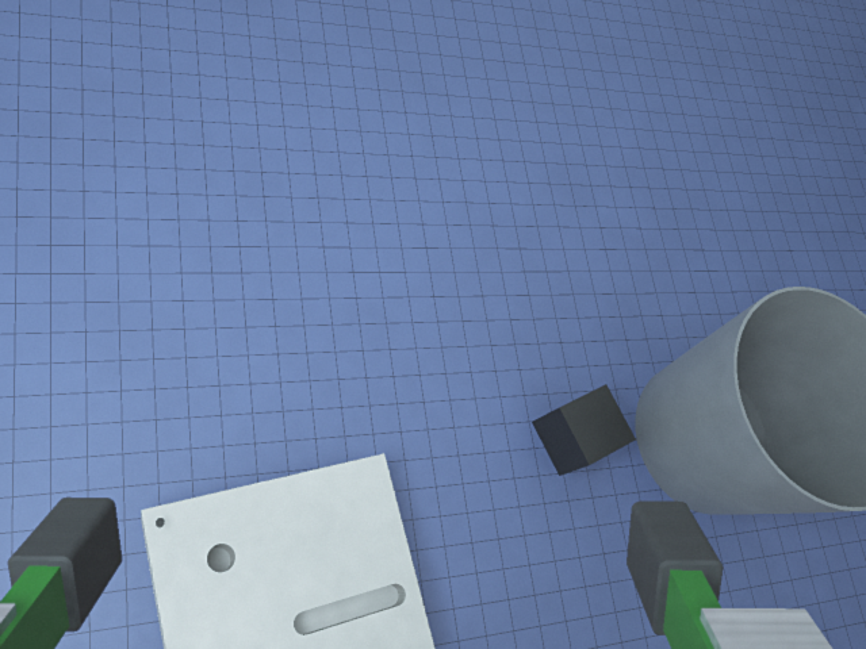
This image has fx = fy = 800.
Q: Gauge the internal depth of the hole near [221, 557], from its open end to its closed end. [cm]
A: 2.5
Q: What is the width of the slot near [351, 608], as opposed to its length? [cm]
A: 1.2
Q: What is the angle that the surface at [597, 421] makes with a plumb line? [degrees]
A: 90
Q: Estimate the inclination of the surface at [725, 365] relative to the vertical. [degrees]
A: 5
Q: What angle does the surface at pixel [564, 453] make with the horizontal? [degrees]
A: 90
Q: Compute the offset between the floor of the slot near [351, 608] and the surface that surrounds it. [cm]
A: 1.4
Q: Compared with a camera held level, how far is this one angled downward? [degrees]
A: 62
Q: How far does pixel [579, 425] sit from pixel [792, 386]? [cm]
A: 17.4
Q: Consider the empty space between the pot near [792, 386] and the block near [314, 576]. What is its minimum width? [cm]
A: 18.5
